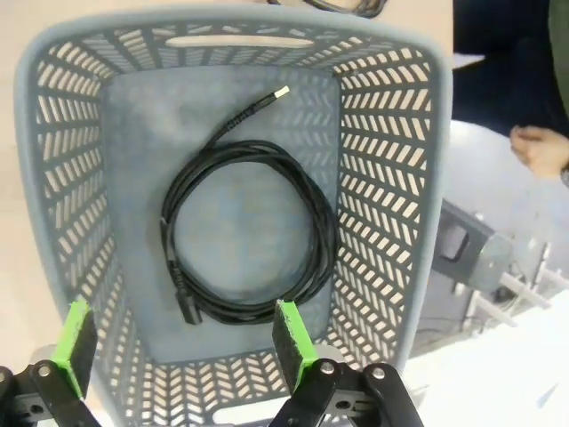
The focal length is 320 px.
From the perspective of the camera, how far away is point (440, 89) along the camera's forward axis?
6.15 inches

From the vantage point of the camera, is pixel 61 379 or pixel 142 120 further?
pixel 142 120

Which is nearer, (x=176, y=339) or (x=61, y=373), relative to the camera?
(x=61, y=373)

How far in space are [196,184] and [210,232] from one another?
1.95 inches

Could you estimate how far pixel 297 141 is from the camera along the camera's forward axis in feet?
0.85

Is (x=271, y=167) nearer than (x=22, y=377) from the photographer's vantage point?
No

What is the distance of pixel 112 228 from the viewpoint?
245 mm

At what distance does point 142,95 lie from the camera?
0.22 metres

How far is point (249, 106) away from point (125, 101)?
0.316 feet

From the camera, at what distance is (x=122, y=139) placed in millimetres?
225

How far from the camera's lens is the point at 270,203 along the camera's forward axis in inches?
10.69

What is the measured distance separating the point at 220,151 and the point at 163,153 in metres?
0.05

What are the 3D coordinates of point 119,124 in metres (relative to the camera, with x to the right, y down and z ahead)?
(-0.123, -0.076, 0.221)

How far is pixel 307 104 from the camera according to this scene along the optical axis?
9.85 inches

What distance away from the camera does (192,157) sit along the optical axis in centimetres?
24.3

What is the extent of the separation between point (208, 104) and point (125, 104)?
6.5 cm

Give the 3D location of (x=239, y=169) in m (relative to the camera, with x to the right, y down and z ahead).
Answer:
(-0.032, -0.043, 0.256)

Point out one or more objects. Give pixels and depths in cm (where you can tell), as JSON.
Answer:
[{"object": "basket", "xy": [373, 178], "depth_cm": 23.2}, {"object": "cord", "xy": [326, 233]}]
